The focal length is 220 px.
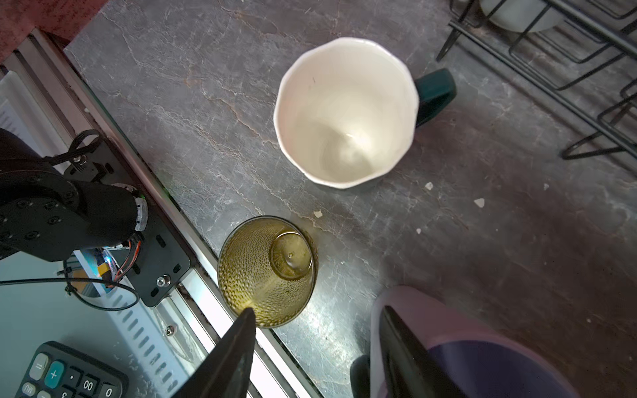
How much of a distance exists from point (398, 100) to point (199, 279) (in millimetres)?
253

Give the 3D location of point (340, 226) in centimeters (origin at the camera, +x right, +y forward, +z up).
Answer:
(2.7, 23.3, -3.1)

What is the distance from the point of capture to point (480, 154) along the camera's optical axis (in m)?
0.22

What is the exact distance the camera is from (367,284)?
0.735 feet

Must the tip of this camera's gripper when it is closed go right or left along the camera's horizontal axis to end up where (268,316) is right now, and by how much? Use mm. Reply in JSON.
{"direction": "left", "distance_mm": 33}

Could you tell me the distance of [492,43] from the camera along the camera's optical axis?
23.0 centimetres

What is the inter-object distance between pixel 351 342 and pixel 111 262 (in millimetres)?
284

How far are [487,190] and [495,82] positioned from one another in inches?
4.09

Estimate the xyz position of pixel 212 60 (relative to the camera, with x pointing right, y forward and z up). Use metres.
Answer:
(-0.125, 0.275, 0.154)

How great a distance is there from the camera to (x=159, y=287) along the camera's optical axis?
9.61 inches

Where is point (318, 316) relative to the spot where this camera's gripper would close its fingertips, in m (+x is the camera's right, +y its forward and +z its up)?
(0.004, 0.132, -0.065)

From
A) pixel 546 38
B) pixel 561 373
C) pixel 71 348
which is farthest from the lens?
pixel 71 348

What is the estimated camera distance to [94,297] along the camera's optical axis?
0.26 m

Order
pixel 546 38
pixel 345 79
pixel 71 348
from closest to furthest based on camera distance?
pixel 345 79, pixel 546 38, pixel 71 348

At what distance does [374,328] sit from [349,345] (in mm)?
38

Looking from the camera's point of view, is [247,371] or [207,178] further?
[207,178]

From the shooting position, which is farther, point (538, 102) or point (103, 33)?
point (103, 33)

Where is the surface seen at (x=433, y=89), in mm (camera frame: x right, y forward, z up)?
(72, 136, 60)

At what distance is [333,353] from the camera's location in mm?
222

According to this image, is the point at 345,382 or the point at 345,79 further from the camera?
the point at 345,382

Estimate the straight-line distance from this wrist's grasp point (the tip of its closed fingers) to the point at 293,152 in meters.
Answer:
0.09

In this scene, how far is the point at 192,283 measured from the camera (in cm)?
24.7

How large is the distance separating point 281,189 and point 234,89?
0.13 m

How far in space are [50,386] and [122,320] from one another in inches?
3.32

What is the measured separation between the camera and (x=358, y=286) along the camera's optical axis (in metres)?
0.23

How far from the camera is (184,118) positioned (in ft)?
0.89

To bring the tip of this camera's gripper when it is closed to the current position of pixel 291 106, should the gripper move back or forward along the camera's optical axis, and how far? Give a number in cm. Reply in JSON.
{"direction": "forward", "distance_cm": 4.6}
